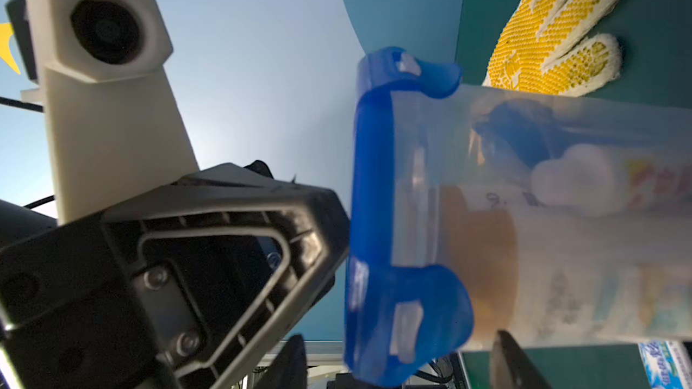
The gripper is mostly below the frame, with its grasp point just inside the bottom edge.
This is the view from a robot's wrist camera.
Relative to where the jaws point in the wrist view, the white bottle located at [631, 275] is 2.0 centimeters up.
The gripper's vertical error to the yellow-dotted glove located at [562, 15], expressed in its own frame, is 5.3 centimeters up.
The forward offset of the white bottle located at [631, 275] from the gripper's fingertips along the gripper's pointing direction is 0.8 centimeters.
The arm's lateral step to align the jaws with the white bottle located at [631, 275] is 6.0 centimeters right.
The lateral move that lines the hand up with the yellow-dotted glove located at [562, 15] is 11.8 centimeters right.
